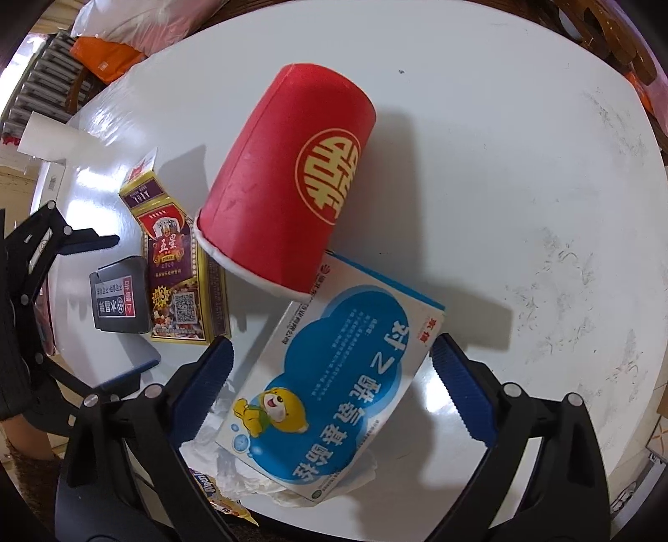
the cup at pixel (288, 179) depth = 3 inches
estimated depth of the surface at (425, 201) = 5 inches
the surface at (354, 307) depth = 4 inches
distance camera to the surface at (196, 422) = 3 inches
depth reading for the surface at (240, 413) = 4 inches
the surface at (346, 408) depth (from camera) = 4 inches
